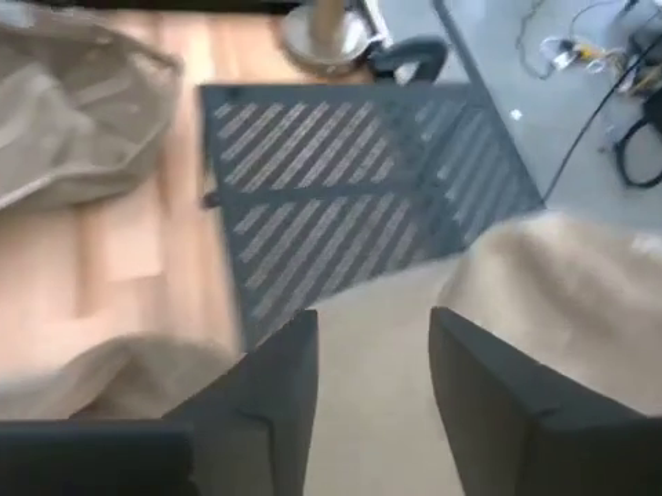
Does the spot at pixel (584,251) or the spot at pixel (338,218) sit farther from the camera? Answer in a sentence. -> The spot at pixel (338,218) sits farther back.
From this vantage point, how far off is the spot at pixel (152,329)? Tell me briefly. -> Depth: 340 mm.
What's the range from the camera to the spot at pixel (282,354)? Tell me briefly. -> Looks like 77 mm.
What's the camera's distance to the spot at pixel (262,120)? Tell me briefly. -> Depth: 279 mm.
